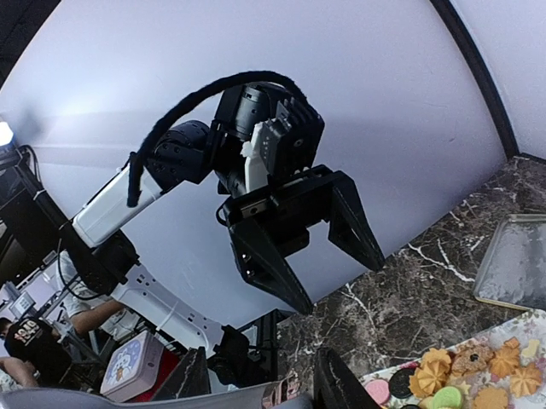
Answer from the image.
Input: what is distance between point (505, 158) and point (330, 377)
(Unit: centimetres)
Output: Roughly 77.2 cm.
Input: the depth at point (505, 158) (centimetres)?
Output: 55.2 cm or so.
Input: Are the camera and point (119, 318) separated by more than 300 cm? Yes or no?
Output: No.
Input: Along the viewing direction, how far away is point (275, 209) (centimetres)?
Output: 23.2 cm, roughly.
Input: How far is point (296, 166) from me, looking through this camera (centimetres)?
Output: Estimated at 20.6 cm.
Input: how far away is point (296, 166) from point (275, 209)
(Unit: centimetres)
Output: Estimated: 4.3 cm.
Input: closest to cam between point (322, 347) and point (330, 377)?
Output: The nearer one is point (330, 377).
